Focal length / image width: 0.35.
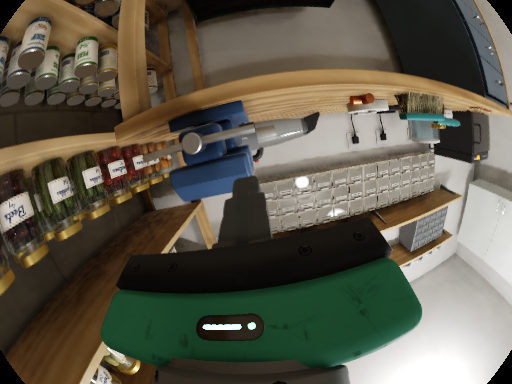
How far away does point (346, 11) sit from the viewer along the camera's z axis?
0.60 m

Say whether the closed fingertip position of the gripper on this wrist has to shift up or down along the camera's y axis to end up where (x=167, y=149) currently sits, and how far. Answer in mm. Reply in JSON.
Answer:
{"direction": "up", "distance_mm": 45}

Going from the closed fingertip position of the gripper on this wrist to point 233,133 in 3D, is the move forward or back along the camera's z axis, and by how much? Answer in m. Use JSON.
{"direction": "forward", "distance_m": 0.030}

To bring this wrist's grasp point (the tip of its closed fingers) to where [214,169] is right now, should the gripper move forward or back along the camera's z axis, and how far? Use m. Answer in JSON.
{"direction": "forward", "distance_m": 0.065}

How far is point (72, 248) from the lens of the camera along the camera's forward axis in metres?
0.38

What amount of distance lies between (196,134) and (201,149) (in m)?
0.02

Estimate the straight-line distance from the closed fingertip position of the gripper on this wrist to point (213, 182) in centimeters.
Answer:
8.6

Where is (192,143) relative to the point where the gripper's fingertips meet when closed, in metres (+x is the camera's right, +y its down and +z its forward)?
(-0.061, -0.048, 0.029)

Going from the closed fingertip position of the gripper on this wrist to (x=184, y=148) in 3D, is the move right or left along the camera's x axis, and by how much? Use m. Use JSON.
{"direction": "left", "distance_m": 0.071}

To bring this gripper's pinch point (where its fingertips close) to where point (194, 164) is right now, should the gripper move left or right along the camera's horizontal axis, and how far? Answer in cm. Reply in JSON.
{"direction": "left", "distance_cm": 7.2}

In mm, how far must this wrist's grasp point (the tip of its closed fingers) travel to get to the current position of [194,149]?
79

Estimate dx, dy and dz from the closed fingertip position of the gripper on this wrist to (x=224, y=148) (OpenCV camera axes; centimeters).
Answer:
(-3.2, -5.0, 6.7)

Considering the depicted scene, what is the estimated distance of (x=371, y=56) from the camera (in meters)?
0.69

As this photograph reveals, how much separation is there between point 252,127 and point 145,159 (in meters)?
0.14

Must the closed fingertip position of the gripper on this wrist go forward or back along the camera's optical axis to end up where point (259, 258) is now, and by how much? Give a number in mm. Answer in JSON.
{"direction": "back", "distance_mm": 93}

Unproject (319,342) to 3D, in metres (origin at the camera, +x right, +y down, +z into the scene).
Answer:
(0.015, 0.036, 0.031)

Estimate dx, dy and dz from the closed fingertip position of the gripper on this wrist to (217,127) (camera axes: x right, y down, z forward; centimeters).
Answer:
(-4.0, -7.4, 5.3)

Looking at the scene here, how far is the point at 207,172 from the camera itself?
8.61 inches

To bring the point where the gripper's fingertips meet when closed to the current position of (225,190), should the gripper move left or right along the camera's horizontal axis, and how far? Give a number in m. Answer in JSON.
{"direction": "left", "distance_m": 0.034}
